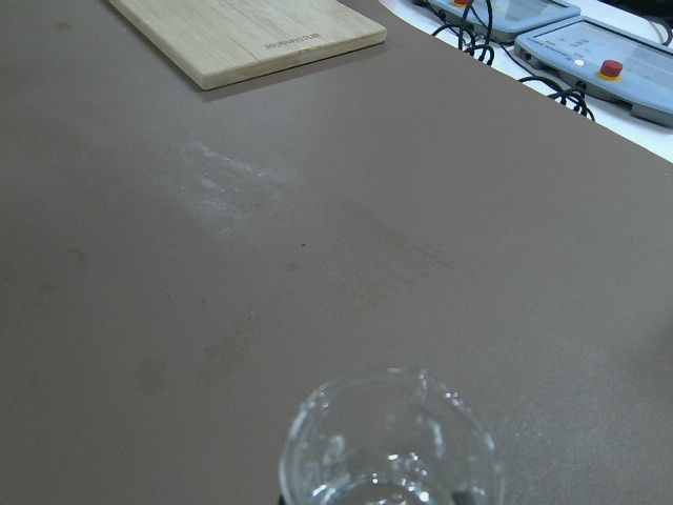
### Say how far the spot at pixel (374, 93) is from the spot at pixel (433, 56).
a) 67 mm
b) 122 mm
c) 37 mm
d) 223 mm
b

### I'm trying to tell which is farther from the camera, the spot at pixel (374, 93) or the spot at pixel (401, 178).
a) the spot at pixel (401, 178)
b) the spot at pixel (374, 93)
b

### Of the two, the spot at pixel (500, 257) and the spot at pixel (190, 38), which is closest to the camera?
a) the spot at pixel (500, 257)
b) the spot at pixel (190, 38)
a

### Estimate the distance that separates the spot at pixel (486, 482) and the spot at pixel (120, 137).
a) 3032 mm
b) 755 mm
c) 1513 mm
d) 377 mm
d

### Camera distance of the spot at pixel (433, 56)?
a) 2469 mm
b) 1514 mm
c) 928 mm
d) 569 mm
d

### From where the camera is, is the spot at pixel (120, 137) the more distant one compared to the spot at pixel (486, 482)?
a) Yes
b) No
a

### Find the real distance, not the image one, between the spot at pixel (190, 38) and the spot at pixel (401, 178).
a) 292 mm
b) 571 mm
a

